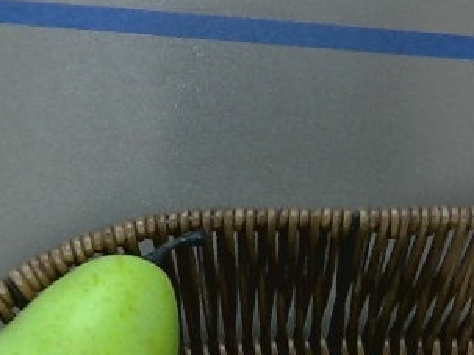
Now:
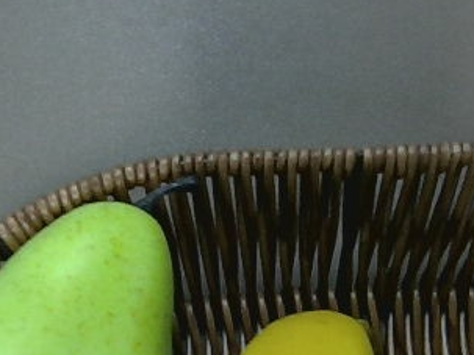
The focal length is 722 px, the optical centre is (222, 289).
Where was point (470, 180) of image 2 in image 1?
[456, 241]
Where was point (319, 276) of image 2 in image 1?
[313, 324]
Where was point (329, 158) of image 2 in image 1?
[328, 218]
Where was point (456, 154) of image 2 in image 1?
[444, 217]
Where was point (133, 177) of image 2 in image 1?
[144, 230]
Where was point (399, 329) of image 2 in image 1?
out of view
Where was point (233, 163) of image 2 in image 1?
[238, 219]
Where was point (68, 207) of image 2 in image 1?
[81, 257]
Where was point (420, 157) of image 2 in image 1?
[411, 219]
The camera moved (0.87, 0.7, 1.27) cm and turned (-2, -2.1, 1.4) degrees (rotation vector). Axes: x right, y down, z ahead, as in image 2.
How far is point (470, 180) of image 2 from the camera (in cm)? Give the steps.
Same point in image 1: (456, 241)
Lens distortion: small
With the camera's turn undone = (456, 241) rotated by (2, 2.1, -1.4) degrees = (485, 209)
Parallax in y = 209 - 180 = 29 px
Pixels from centre = 209 - 289 = -80 px
Depth = (focal length · move down - pixels from centre · move ahead) / parallax = (722 · 0.7 - (-80) · 1.27) / 29 = (505.4 - (-101.6)) / 29 = 607 / 29 = 20.9 cm
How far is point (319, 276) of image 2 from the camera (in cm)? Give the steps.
Same point in image 1: (313, 324)
Lens distortion: small
With the camera's turn undone = (313, 324) rotated by (2, 2.1, -1.4) degrees = (340, 296)
Parallax in x = 340 - 319 = 21 px
Pixels from centre = 340 - 222 = 118 px
Depth = (focal length · move right - pixels from centre · move ahead) / parallax = (722 · 0.87 - 118 · 1.27) / 21 = (628.14 - 149.86) / 21 = 478.28 / 21 = 22.8 cm
